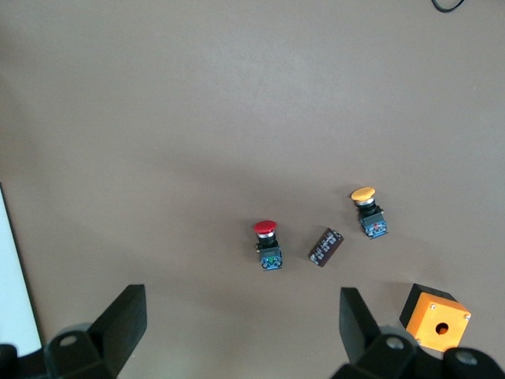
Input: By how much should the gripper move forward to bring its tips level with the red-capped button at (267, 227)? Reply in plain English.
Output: In the gripper's forward direction, the gap from the tips to the red-capped button at (267, 227) measures 14.7 inches.
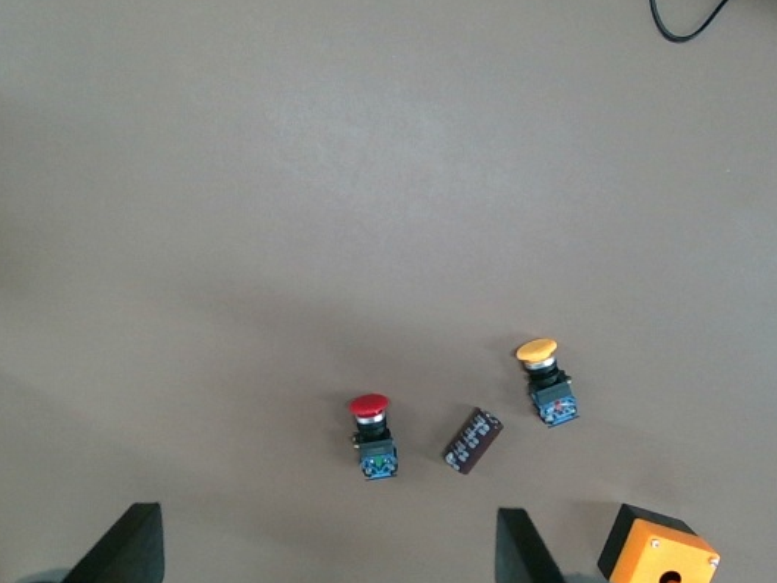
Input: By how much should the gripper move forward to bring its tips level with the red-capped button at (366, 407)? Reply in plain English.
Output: In the gripper's forward direction, the gap from the tips to the red-capped button at (366, 407) measures 14.8 inches.
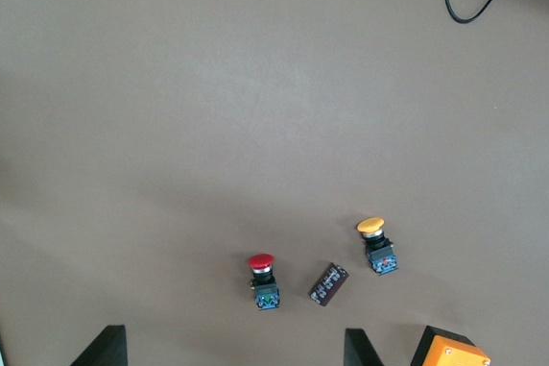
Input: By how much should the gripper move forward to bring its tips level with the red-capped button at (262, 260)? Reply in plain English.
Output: In the gripper's forward direction, the gap from the tips to the red-capped button at (262, 260) measures 14.9 inches.
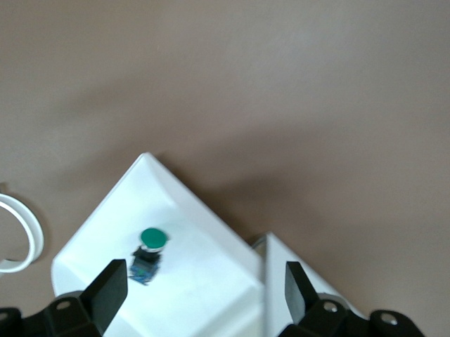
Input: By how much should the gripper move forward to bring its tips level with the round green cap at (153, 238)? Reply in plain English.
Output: In the gripper's forward direction, the gap from the tips to the round green cap at (153, 238) measures 8.5 inches.
